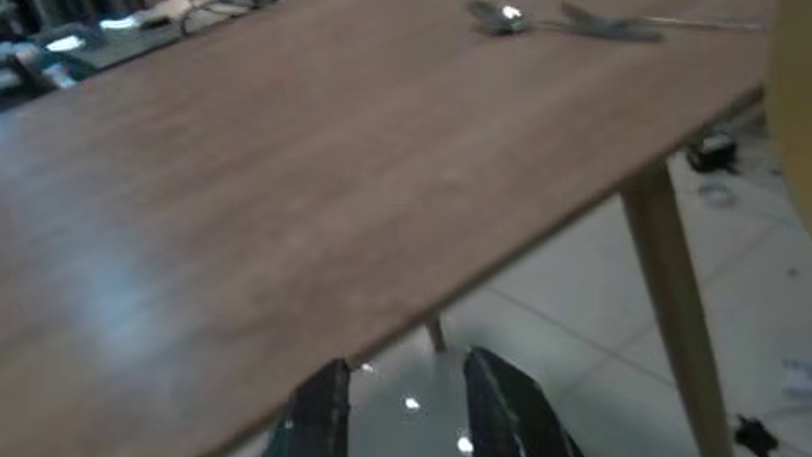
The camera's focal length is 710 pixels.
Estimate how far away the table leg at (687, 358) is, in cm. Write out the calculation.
Real size ≈ 4.2 cm
Edge pixels: (670, 364), (714, 351)
Size in the image = √((714 − 670)² + (364 − 351)²) = 46 px
Depth = focal length × real size ÷ size in the image = 710 × 4.2 ÷ 46 = 64.8 cm
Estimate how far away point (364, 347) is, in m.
0.305
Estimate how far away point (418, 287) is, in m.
0.330
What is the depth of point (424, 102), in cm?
49.9
